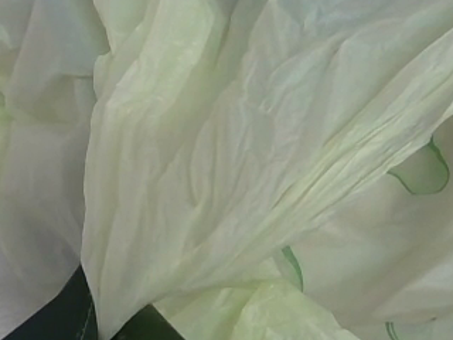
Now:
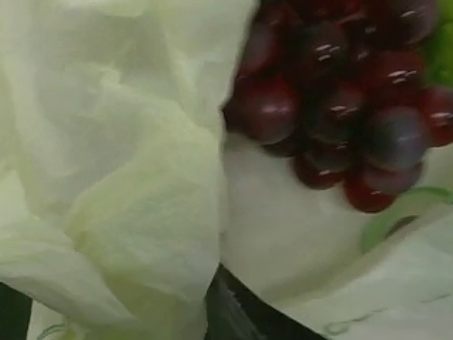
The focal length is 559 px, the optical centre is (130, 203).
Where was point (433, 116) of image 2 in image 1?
hidden
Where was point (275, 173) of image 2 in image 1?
hidden
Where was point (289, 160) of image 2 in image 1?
hidden
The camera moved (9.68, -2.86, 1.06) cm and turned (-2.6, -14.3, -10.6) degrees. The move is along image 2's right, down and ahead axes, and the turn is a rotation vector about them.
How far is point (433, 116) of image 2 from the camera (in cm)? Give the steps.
Same point in image 1: hidden, so can't triangulate
Depth ≈ 17.9 cm
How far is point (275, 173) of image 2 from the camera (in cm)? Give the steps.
Same point in image 1: hidden, so can't triangulate
Depth ≈ 23.5 cm
